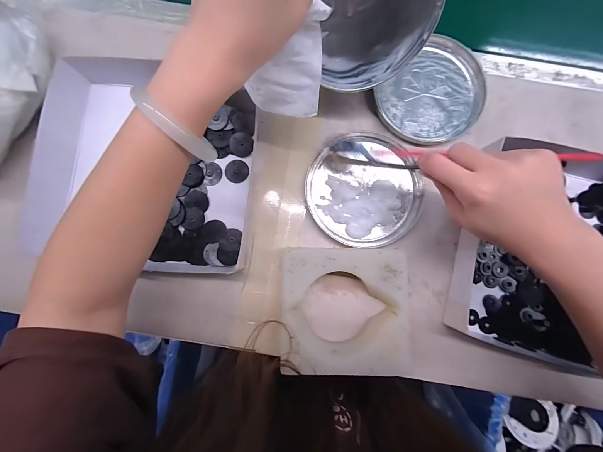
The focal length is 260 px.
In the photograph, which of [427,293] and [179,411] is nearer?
[179,411]

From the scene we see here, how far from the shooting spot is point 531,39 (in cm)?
116.0

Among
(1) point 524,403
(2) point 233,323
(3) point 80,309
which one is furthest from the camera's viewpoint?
(1) point 524,403

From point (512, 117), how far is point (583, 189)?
0.114 m

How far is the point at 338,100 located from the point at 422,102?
0.101m

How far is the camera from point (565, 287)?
183mm

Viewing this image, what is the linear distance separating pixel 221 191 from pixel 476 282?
0.302m

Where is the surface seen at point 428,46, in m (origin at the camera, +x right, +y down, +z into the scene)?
(0.155, -0.218, 0.310)

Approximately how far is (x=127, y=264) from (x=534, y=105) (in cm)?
45.7

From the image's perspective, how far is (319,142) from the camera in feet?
0.958

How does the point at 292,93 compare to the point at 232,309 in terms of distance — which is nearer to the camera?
the point at 292,93

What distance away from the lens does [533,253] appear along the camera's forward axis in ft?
0.614

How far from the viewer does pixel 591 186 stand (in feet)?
0.961

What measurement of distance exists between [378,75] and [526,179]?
0.167 metres

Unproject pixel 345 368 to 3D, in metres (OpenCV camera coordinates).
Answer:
(0.043, 0.137, 0.246)

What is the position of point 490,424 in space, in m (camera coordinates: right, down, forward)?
(0.311, 0.327, 0.420)

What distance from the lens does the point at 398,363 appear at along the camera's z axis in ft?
0.806

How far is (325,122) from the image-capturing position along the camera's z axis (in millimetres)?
296

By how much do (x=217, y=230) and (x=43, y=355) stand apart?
15.9cm

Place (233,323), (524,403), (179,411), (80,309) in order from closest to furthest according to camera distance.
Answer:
(80,309) < (179,411) < (233,323) < (524,403)

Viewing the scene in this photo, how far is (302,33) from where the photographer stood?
0.210 meters

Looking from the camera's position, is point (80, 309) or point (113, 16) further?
point (113, 16)

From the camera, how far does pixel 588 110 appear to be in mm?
297
